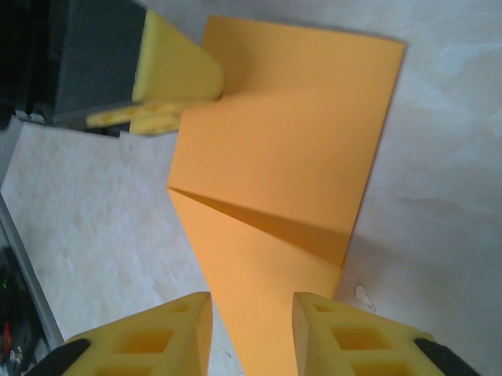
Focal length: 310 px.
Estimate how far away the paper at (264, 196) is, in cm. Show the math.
Actual span ~ 15.8 cm
Edge pixels: (229, 333), (308, 28)
Apparent span = sqrt((308 - 229)**2 + (333 - 28)**2) = 315 px
Distance from the camera = focal length * actual span / apparent span = 310 * 15.8 / 315 = 15.5 cm
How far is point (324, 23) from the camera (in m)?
0.169
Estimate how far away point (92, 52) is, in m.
0.117
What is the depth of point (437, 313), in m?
0.113
